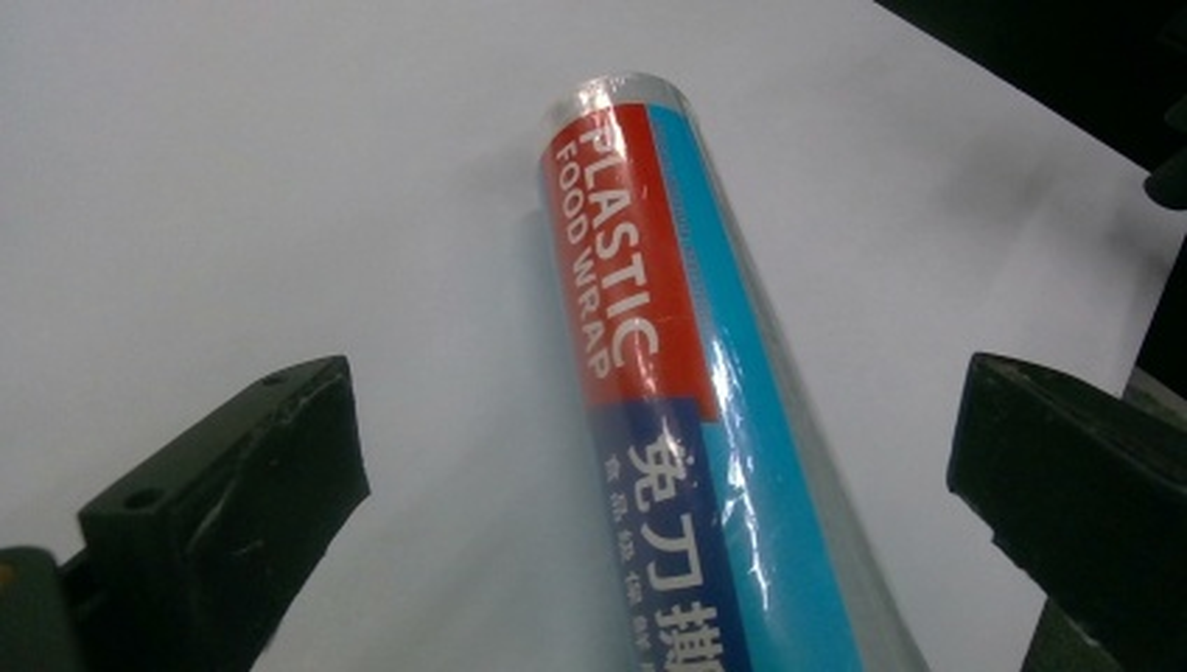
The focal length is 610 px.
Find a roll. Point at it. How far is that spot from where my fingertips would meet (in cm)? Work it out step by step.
Where the fingertips would meet: at (645, 376), depth ≈ 11.4 cm
Roll: at (687, 407), depth ≈ 13.3 cm
Forward = object depth - fingertip depth = 13.3 - 11.4 = 1.9 cm
Right of the fingertips ≈ 1.1 cm
Down from the fingertips ≈ 0.8 cm
Distance = √(forward² + right² + down²) = √(1.9² + 1.1² + 0.8²) = 2.3 cm
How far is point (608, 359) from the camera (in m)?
0.15
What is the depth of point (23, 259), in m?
0.17
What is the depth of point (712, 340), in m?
0.14
